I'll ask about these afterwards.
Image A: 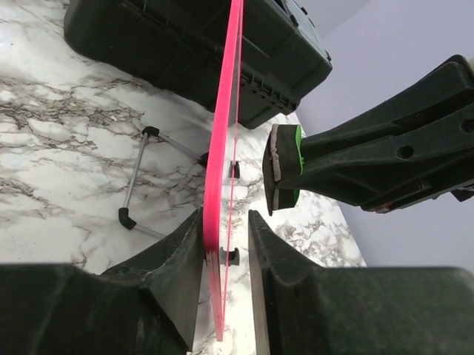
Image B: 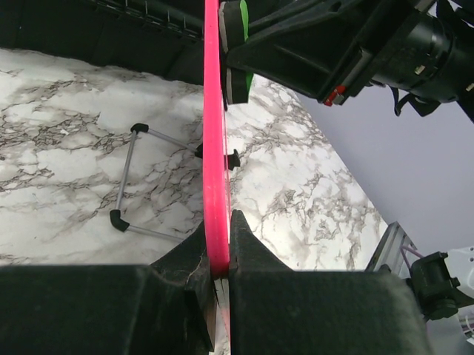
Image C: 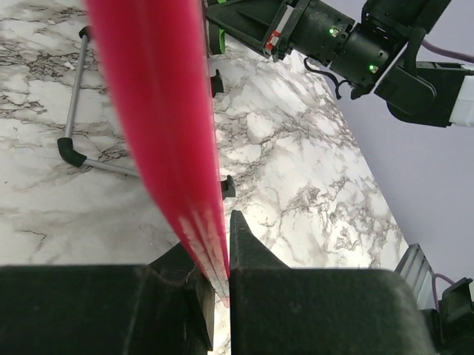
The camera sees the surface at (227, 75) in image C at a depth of 44.2 centimetres.
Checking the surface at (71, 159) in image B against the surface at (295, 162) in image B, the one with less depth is the surface at (71, 159) in image B.
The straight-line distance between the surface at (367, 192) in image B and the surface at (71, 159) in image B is 73.8 centimetres.
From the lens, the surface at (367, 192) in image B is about 80.9 centimetres away.
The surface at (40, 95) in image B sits 32.7 centimetres from the camera.
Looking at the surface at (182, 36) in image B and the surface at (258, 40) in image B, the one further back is the surface at (182, 36) in image B.
